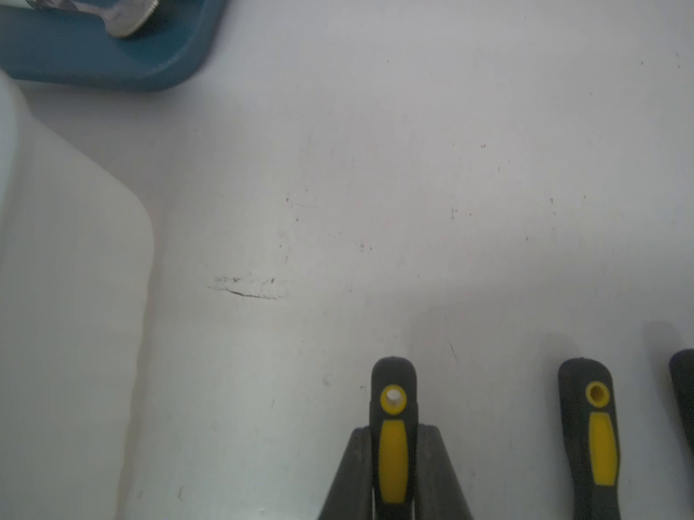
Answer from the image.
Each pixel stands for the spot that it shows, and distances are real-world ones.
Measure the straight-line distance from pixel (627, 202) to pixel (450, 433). 130 mm
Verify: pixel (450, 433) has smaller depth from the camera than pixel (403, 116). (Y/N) Y
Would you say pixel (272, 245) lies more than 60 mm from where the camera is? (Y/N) Y
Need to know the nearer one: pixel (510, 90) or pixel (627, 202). pixel (627, 202)
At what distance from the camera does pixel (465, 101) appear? 154 mm
